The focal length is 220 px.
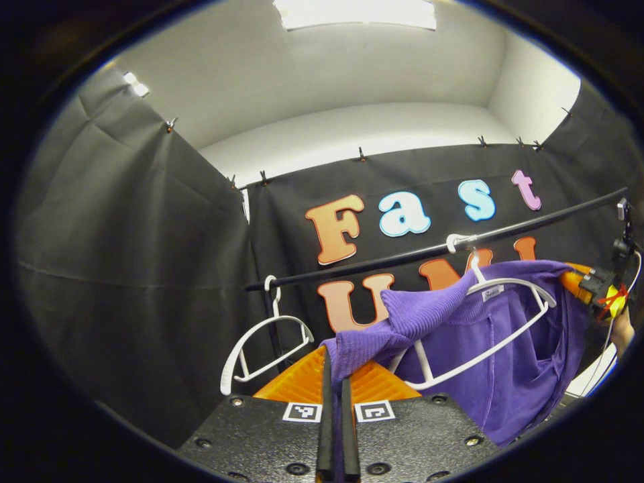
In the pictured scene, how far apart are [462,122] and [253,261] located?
6.975 ft

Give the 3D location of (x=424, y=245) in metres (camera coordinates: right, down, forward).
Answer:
(0.432, 0.017, 0.828)

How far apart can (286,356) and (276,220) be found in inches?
29.04

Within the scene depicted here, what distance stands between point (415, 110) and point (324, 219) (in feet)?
5.533

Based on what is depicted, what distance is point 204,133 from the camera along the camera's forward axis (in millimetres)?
1810

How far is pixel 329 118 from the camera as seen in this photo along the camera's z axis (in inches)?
66.79

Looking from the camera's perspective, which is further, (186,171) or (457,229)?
(457,229)

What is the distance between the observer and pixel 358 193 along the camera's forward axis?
94.7 cm

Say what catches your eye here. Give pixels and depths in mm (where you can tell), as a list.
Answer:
- rail (416,253): 283 mm
- ribbed purple garment (497,363)

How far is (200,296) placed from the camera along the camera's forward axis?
53.8 cm

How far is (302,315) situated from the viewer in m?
0.885

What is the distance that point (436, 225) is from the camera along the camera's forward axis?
0.842 meters

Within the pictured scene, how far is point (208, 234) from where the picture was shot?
0.673 metres

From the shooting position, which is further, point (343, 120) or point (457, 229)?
point (343, 120)

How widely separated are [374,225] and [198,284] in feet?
2.350

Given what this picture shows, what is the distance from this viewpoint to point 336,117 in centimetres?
168.9

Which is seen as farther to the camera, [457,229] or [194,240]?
[457,229]

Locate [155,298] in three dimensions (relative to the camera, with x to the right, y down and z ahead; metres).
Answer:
(-0.386, 0.145, 0.365)
